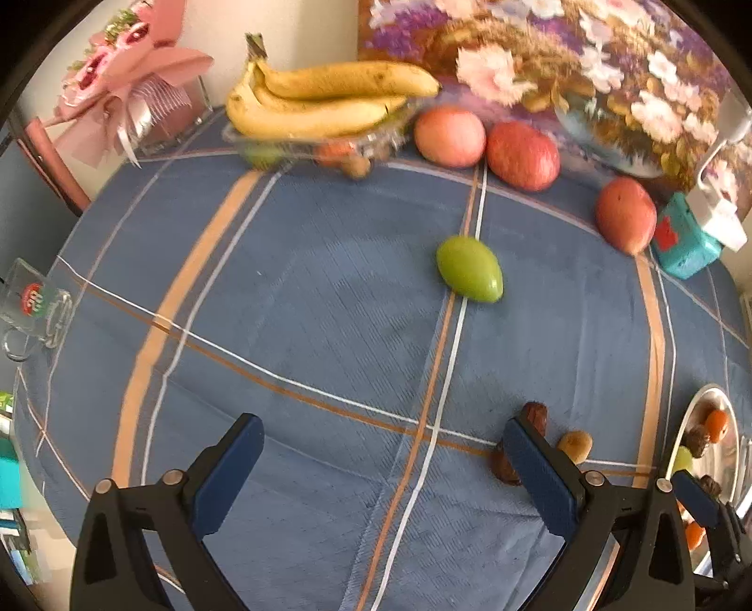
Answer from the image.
**Work out how far the green fruit at (471,270) is from the wrinkled brown date at (536,412). In centimetres, please. A rough figure will do. Tell me briefly.**
Somewhere around 10 cm.

**From where this photo was taken, how far away is the green fruit at (471,270)? In centimetres, please. A rough figure will do. Tell me briefly.**
It's 18 cm away.

**In the real world, how long is the green fruit at (471,270)? In centimetres, please. A rough figure will do. Tell me briefly.**
That's around 6 cm.

